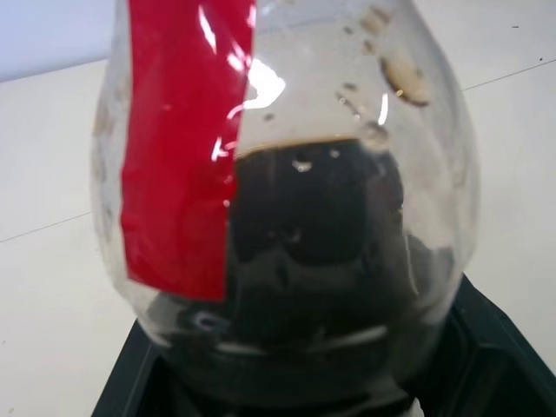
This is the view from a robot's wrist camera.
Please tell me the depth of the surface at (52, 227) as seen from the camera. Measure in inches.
8.4 inches
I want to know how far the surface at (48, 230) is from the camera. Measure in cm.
21.2 centimetres
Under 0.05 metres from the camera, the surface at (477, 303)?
no
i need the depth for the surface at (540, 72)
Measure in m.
0.290 metres
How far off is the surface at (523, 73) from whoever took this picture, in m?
0.290 metres
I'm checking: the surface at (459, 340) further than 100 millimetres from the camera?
no
